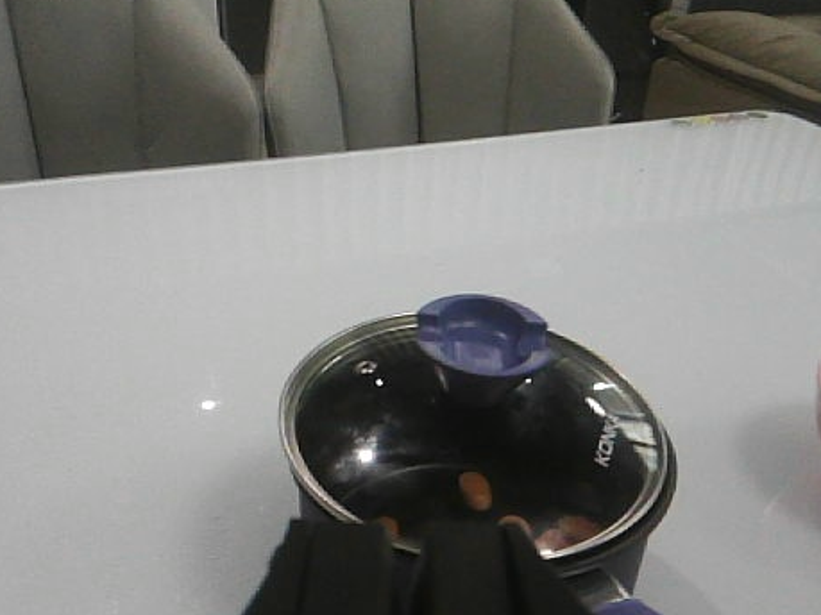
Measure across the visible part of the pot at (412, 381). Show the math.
Physical size ≈ 17.6 cm
Edges: (281, 397), (675, 462)
Apparent size = √((675 - 281)² + (462 - 397)²) = 399 px
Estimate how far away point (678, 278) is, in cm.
71.5
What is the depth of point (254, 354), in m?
0.596
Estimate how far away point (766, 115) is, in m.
1.076
